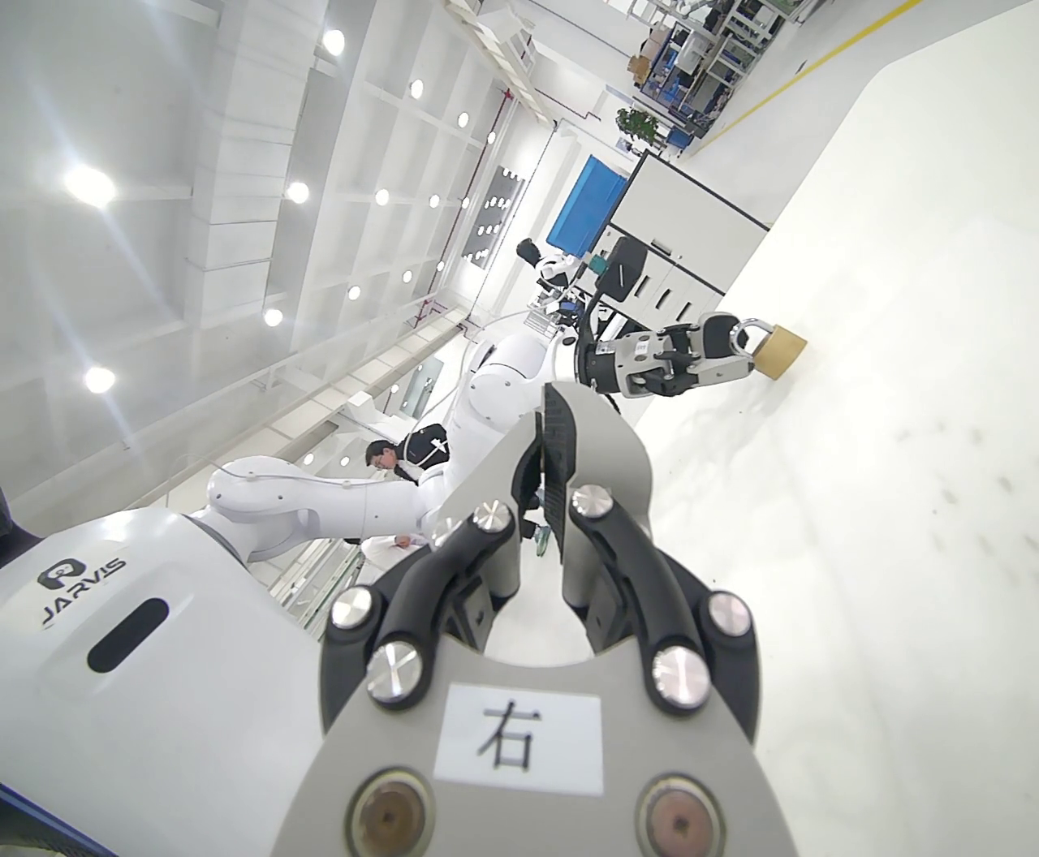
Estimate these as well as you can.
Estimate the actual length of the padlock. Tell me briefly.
End to end, the padlock spans about 6.3 cm.

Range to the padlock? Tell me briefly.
The depth of the padlock is 35.6 cm.

